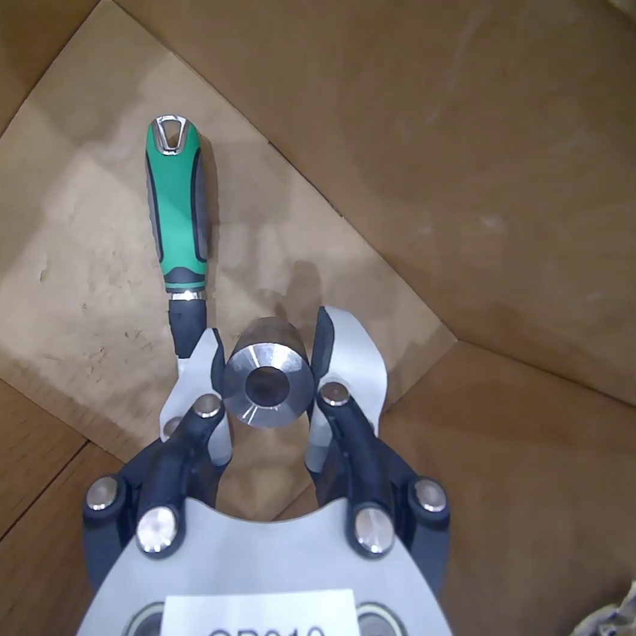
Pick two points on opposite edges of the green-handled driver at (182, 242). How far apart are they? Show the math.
Real size ≈ 2.6 cm
Edges: (156, 245), (207, 240)
Apparent size = sqrt((207 - 156)^2 + (245 - 240)^2) = 51 px
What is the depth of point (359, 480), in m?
0.07
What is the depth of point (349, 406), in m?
0.09
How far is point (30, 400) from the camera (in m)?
0.19
